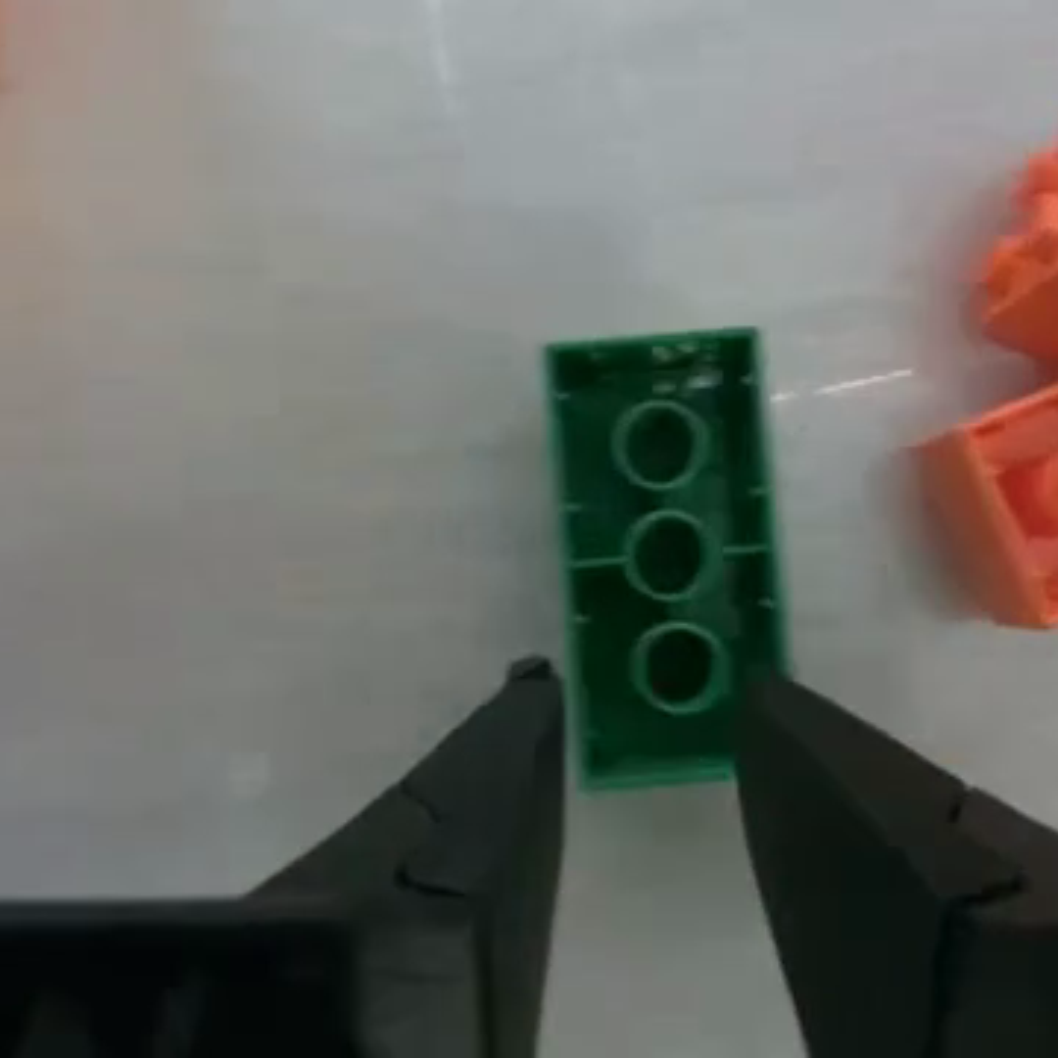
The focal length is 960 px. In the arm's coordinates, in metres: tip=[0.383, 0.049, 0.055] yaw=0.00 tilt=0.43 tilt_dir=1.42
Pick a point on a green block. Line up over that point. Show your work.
Green block: pixel (662, 553)
Where the gripper would land: (633, 689)
Error right in the image ≈ 0.004 m
Error up in the image ≈ 0.018 m
Image right, in the arm's axes = (cos(yaw), sin(yaw)) = (cos(0.00), sin(0.00)) = (1.000, 0.000)
Image up, in the arm's axes = (-sin(yaw), cos(yaw)) = (0.000, 1.000)
Move = error right * image right + error up * image up = 0.004 * (1.000, 0.000) + 0.018 * (0.000, 1.000) = (0.004, 0.018) m
Target = tip + move = (0.383, 0.049) + (0.004, 0.018) = (0.387, 0.067) m
Distance to move = sqrt(0.004^2 + 0.018^2) = 0.018 m
Lined up already (within 0.02 m)? 0.018 < 0.02, so yes
